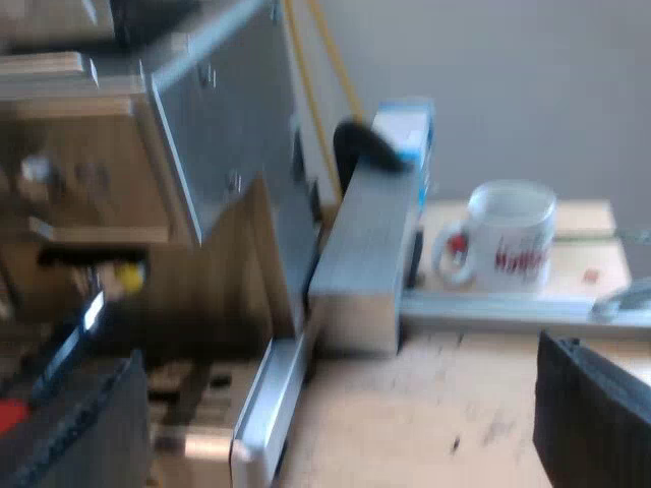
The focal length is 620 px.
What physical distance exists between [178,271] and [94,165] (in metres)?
0.19

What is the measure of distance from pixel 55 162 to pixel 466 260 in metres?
0.43

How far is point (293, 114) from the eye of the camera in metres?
0.56

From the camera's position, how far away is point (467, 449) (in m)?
0.49

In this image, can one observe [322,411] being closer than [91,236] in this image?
No

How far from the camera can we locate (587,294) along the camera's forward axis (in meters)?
0.64

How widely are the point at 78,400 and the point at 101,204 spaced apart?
1.015ft

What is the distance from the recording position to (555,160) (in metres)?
1.25

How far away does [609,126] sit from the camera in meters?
1.19

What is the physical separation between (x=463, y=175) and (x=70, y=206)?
1047 millimetres

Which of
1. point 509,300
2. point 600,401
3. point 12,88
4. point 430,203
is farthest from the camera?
point 430,203

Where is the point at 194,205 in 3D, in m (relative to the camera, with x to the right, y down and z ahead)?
(-0.082, -0.029, 0.365)

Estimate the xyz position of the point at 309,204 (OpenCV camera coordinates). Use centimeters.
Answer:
(-2.4, -4.9, 59.9)

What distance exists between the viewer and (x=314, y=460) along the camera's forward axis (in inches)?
19.68

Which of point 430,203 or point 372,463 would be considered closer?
point 372,463

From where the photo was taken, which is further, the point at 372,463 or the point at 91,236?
the point at 372,463

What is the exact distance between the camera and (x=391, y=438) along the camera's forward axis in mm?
510

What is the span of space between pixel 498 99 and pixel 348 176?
0.53 metres

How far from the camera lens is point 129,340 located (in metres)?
0.57

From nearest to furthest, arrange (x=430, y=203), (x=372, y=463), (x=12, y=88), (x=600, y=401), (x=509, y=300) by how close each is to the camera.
(x=600, y=401) → (x=12, y=88) → (x=372, y=463) → (x=509, y=300) → (x=430, y=203)

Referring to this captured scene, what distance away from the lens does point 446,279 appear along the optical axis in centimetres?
66.7

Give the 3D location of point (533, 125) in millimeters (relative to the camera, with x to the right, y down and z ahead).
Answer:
(389, -254, 1224)

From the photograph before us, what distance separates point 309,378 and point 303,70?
850mm
